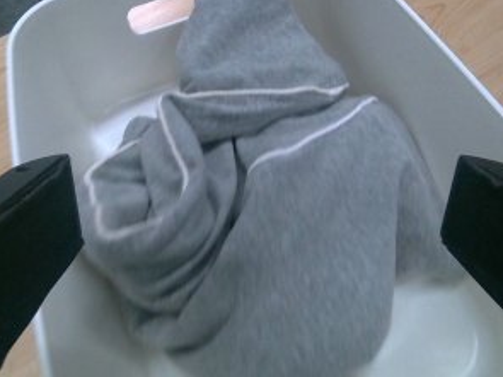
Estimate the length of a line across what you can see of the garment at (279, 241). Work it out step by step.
True size: about 15.6 cm
Edges: (163, 98), (372, 356)
Size in the image = sqrt((372 - 163)^2 + (356 - 98)^2) = 332 px
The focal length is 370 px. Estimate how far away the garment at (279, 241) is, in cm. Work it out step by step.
Depth = focal length * true size / size in the image = 370 * 15.6 / 332 = 17.4 cm
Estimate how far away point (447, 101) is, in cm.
18.5
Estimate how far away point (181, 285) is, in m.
0.16
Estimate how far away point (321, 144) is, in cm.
18.3
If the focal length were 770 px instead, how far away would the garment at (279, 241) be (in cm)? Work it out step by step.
Depth = focal length * true size / size in the image = 770 * 15.6 / 332 = 36.2 cm
